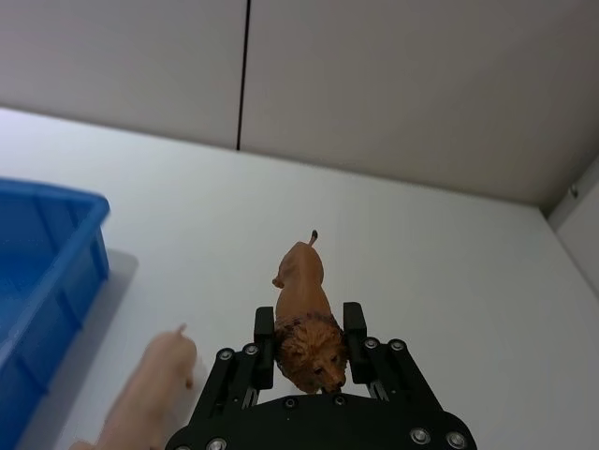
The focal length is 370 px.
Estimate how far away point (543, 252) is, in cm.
44.7
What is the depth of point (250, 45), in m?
0.409
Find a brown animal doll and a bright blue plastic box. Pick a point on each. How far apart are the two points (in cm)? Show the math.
Brown animal doll: at (311, 347), depth ≈ 15.1 cm
Bright blue plastic box: at (36, 253), depth ≈ 30.6 cm
Offset in the image plane ≈ 22.6 cm
Depth offset = 30.6 - 15.1 = 15.5 cm
Straight-line distance = √(offset in the image plane² + depth offset²) = √(22.6² + 15.5²) = 27.4 cm
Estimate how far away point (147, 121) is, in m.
0.482
